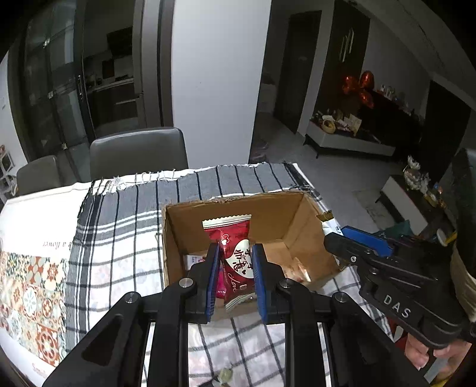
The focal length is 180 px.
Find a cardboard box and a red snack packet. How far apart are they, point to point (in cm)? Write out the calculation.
Cardboard box: at (285, 222), depth ~ 34.6 cm
Red snack packet: at (228, 231), depth ~ 12.4 cm
Gap across the image ~ 10.3 cm
Depth gap = 34.6 - 12.4 = 22.2 cm
Distance = sqrt(gap across the image**2 + depth gap**2) = sqrt(10.3**2 + 22.2**2) = 24.5 cm
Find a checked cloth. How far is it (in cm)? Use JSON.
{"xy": [116, 257], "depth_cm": 32.6}
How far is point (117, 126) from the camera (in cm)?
238.0
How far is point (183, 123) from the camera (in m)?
1.161
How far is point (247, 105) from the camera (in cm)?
117.1
